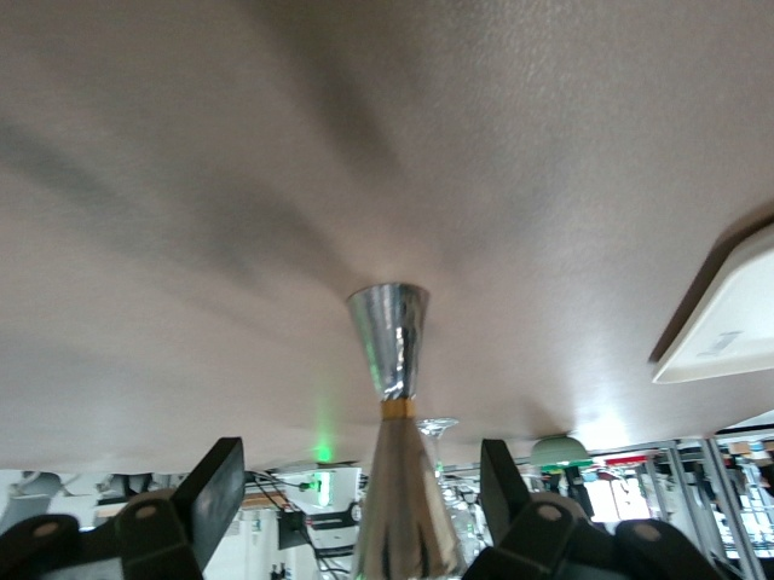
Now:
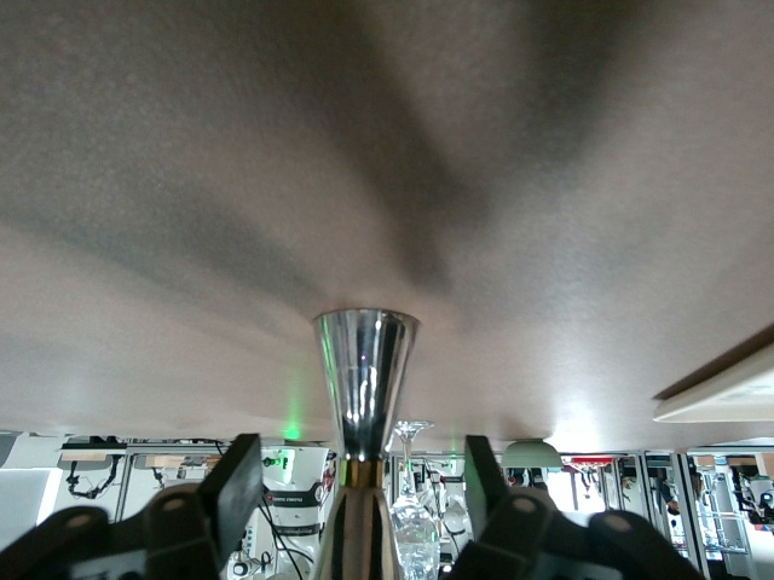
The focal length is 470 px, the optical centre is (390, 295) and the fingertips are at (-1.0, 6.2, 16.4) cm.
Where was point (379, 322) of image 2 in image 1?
[398, 290]
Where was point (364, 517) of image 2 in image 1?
[403, 452]
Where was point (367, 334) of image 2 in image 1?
[388, 303]
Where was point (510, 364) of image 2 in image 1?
[512, 331]
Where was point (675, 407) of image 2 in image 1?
[665, 362]
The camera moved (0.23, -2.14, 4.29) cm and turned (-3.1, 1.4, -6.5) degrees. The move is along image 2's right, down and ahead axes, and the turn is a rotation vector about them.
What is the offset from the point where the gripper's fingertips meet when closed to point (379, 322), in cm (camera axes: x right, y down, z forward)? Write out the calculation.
In image 1: (398, 290)
Lens distortion: small
Corrected for the turn = (398, 290) rotated by (3.1, -1.4, 6.5) degrees = (388, 265)
Shift in y = 265 - 322 = -57 px
Pixels from centre = 265 - 295 = -30 px
Depth = (focal length * move down - pixels from centre * move ahead) / shift = (470 * (-2.14) - (-30) * 4.29) / (-57) = (-1005.8 - (-128.7)) / (-57) = -877.1 / (-57) = 15.4 cm
Right of the camera = (x - centre x) * depth / focal length = (379 - 390) * 15.4 / 470 = -0.4 cm
Down from the camera = (y - centre y) * depth / focal length = (322 - 295) * 15.4 / 470 = 0.9 cm
From the fingertips = (right, down, depth) - fingertips = (-0.4, 0.9, 15.4) - (-1.0, 6.2, 16.4) = (0.6, -5.3, -1.0) cm
Between the fingers? no
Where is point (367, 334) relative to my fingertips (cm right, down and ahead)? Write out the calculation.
In image 1: (388, 303)
Lens distortion: small
Corrected for the turn = (388, 303) rotated by (3.1, -1.4, 6.5) degrees = (377, 277)
Shift in y = 277 - 334 = -57 px
Pixels from centre = 277 - 295 = -18 px
Depth = (focal length * move down - pixels from centre * move ahead) / shift = (470 * (-2.14) - (-18) * 4.29) / (-57) = (-1005.8 - (-77.22)) / (-57) = -928.58 / (-57) = 16.3 cm
Right of the camera = (x - centre x) * depth / focal length = (367 - 390) * 16.3 / 470 = -0.8 cm
Down from the camera = (y - centre y) * depth / focal length = (334 - 295) * 16.3 / 470 = 1.4 cm
From the fingertips = (right, down, depth) - fingertips = (-0.8, 1.4, 16.3) - (-1.0, 6.2, 16.4) = (0.2, -4.8, -0.1) cm
Between the fingers? no
